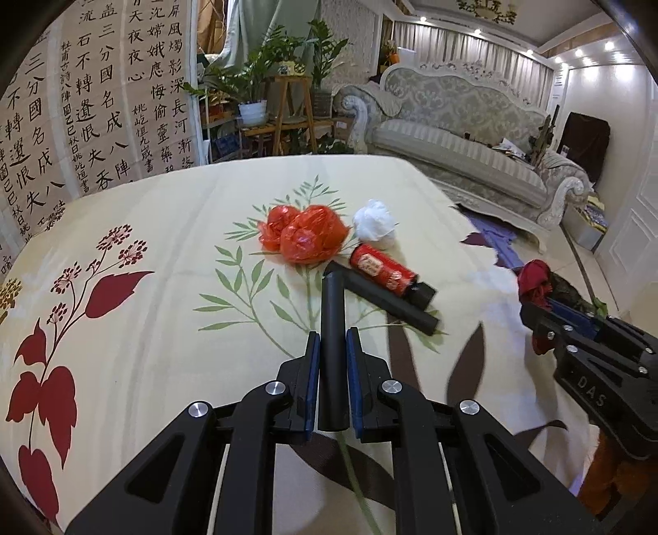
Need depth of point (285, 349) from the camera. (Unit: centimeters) 15.3 centimeters.
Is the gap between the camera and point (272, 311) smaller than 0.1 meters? Nope.
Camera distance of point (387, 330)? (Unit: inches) 6.6 inches.
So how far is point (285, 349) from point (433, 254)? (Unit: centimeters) 16.1 centimeters.
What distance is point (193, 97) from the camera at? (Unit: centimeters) 76.7 centimeters.
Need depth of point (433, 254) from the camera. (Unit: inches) 9.0 inches.
